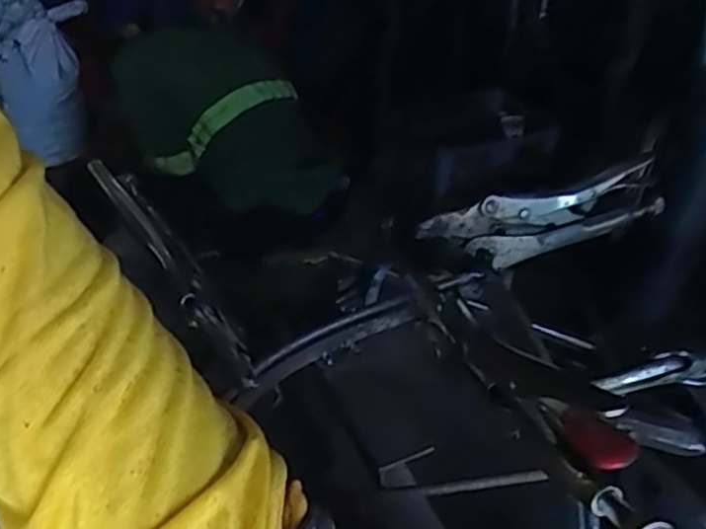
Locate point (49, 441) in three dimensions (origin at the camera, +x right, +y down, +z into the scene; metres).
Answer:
(-0.094, 0.055, 0.218)

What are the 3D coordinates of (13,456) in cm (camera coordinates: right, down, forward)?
(-10.6, 6.0, 21.9)

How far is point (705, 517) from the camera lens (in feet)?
1.33

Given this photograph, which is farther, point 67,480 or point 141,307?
point 141,307

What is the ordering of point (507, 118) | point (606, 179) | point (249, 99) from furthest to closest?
1. point (507, 118)
2. point (249, 99)
3. point (606, 179)

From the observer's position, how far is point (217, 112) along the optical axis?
57.99 inches

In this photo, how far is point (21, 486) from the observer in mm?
224

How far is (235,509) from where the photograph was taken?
223 mm

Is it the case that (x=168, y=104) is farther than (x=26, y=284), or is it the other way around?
(x=168, y=104)

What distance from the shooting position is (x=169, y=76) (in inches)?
59.86

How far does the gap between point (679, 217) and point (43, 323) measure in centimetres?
42.8

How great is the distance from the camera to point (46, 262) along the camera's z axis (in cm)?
23.0

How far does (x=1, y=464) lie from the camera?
22.4 cm

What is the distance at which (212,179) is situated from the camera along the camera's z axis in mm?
1592

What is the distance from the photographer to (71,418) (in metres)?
0.22

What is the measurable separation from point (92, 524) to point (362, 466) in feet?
0.53

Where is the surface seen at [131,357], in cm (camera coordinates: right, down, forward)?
(-7.5, 3.1, 23.8)

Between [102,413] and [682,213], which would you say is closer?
[102,413]

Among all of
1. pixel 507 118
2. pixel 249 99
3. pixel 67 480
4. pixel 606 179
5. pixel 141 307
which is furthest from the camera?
pixel 507 118

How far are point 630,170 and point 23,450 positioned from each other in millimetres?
373

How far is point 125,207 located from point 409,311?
0.17 metres

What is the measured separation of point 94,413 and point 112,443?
0.01 meters

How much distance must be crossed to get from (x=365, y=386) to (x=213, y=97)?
125.5 cm
